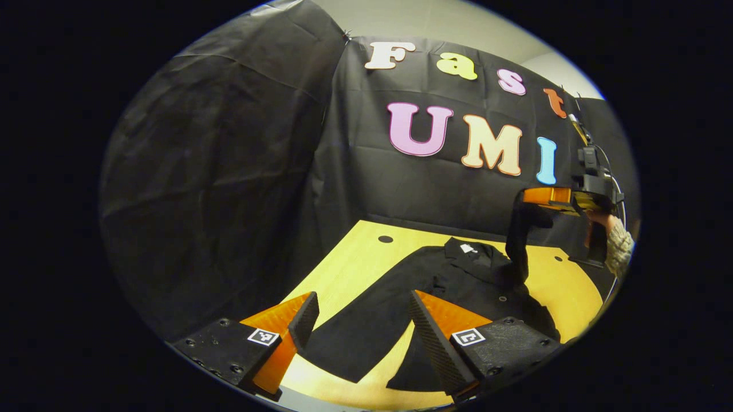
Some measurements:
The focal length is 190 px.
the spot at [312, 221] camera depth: 88.3 cm
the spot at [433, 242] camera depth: 57.2 cm
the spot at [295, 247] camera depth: 73.9 cm
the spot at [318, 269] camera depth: 38.4 cm
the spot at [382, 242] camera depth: 54.6 cm
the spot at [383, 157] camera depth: 82.0 cm
